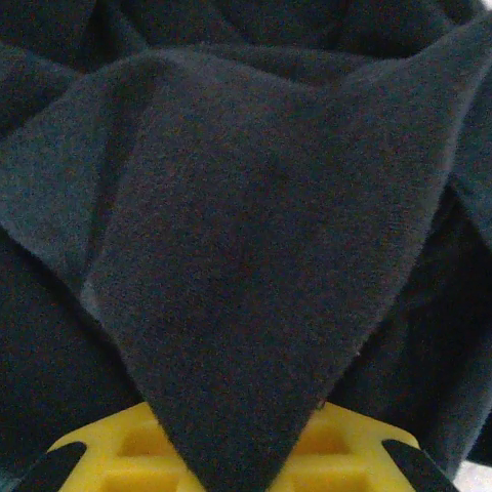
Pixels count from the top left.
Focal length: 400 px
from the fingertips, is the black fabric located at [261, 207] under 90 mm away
Yes
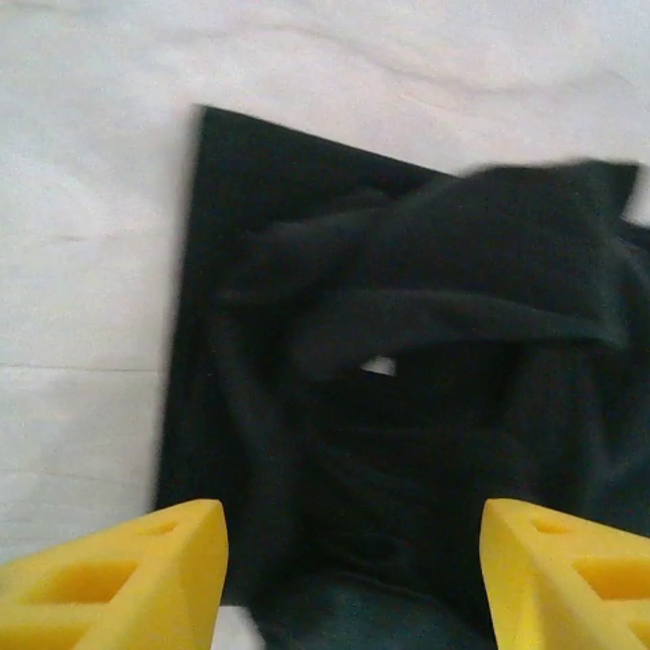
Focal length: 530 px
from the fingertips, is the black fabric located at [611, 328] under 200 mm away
Yes
